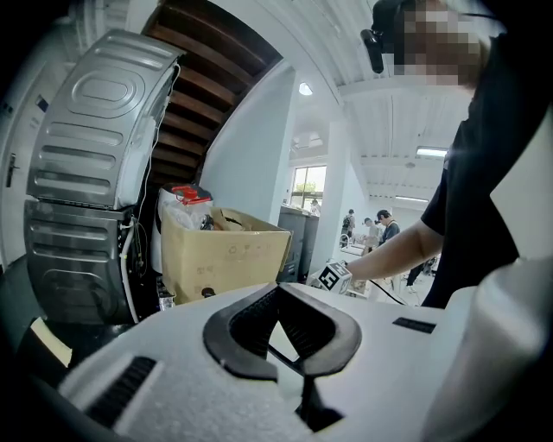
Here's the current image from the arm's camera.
How far from the camera would you say the spot at (337, 270) is in cm? Number only. -> 32.3
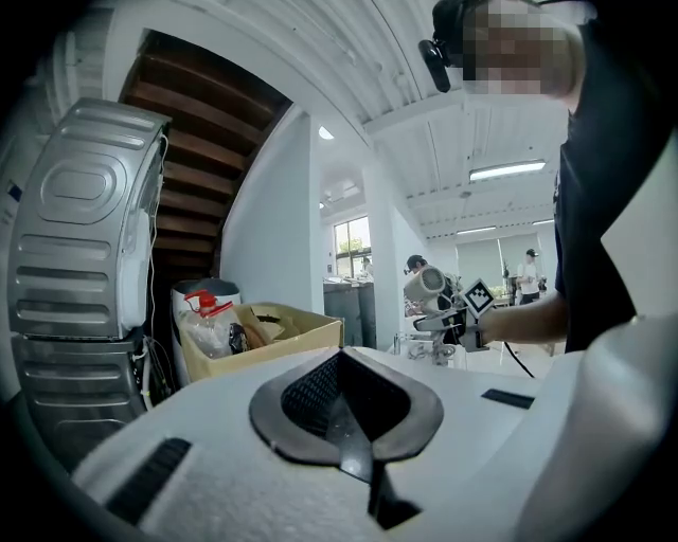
How far from the camera would you say the spot at (439, 187) is in cm? Number only. -> 248.4
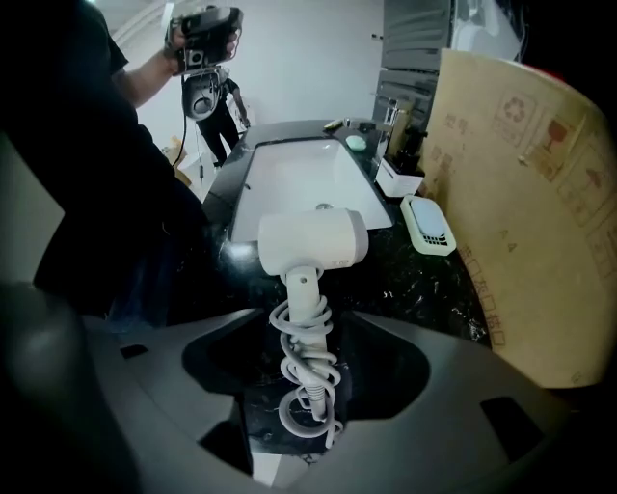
How far from the camera would you say the hair dryer near (310, 242) is in cm? Number only. -> 13.4
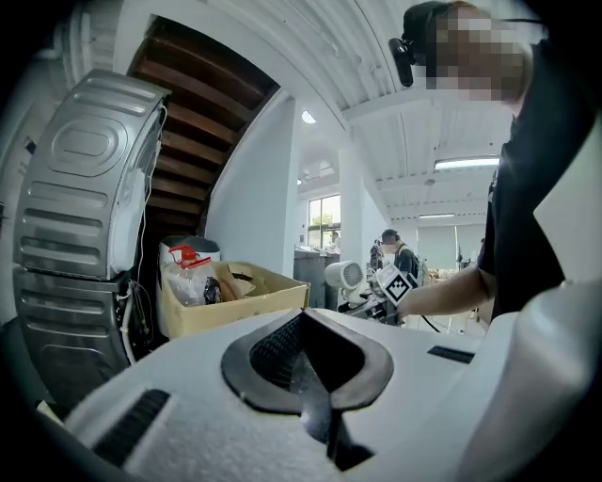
How far from the camera would you say the spot at (296, 108) is in cm? Number only. -> 99.7
